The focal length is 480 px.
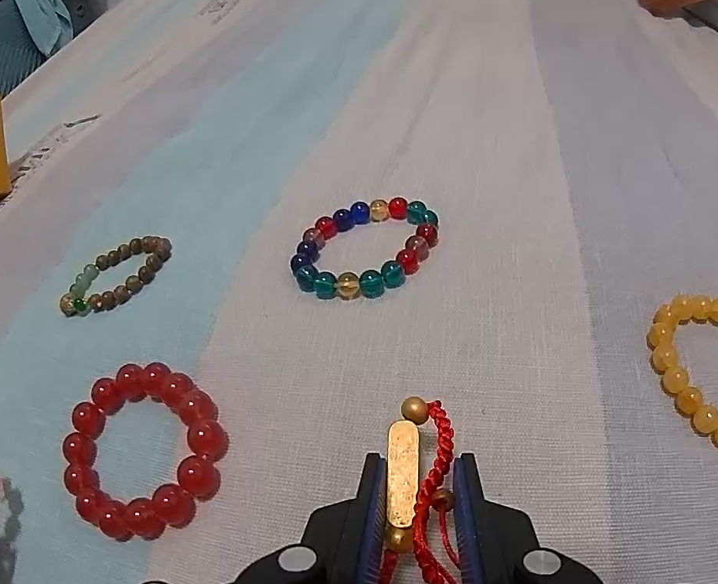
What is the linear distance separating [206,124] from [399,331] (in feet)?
0.92

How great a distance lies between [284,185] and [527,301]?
154mm

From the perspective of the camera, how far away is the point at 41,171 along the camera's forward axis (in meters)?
0.40

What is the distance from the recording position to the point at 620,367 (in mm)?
150

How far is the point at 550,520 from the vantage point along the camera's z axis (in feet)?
0.39

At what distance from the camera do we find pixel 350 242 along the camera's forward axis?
0.22m

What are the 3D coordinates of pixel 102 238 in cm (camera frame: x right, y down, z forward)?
(-16.1, -3.7, 26.7)

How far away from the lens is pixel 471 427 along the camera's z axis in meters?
0.15

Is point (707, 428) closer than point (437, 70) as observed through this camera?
Yes

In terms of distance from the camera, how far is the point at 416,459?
0.385 feet

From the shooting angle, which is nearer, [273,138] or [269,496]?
[269,496]

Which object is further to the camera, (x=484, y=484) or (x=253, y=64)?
(x=253, y=64)

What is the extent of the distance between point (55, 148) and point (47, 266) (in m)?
0.27

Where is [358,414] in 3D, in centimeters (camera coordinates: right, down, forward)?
(-0.1, 4.1, 15.6)

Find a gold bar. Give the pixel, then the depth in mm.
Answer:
(403, 476), 114 mm

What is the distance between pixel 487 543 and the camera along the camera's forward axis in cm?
7.8

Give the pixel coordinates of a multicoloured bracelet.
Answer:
[365,258]

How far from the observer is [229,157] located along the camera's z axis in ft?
1.01

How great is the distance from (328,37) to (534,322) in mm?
448
